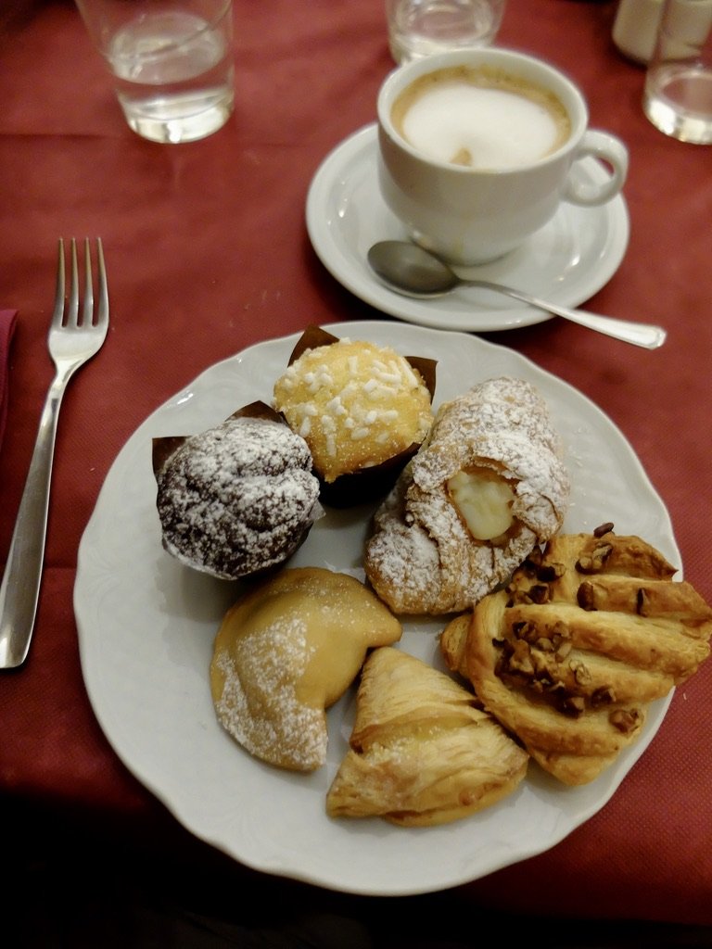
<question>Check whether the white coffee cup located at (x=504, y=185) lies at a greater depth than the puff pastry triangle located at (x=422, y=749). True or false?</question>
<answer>true</answer>
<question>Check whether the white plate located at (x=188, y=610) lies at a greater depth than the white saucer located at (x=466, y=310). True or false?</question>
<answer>false</answer>
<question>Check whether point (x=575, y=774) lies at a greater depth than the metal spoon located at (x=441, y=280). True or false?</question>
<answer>false</answer>
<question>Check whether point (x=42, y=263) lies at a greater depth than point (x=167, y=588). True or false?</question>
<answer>true</answer>
